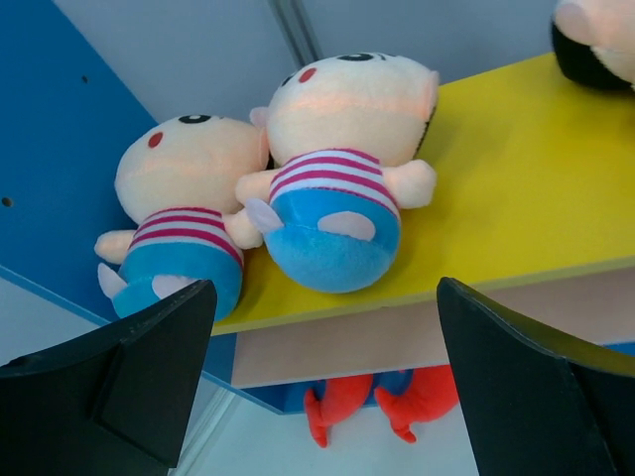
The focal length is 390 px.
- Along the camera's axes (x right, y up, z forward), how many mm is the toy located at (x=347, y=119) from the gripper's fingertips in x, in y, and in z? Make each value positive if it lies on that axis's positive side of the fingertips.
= (14, 90, 82)
